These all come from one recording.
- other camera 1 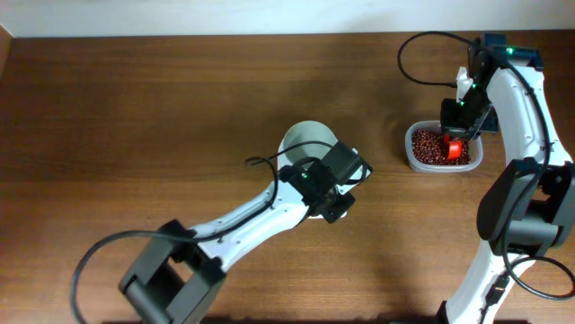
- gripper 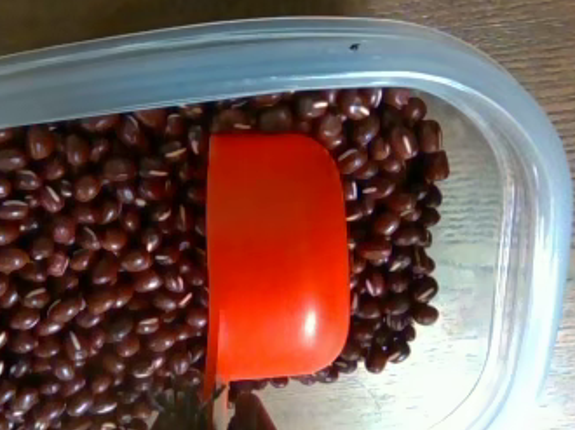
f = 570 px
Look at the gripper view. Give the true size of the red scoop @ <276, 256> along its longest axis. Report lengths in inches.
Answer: around 2.0 inches
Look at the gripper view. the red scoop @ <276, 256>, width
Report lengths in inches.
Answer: 1.1 inches, roughly.
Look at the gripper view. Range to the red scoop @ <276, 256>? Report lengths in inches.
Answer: It's about 4.4 inches away.
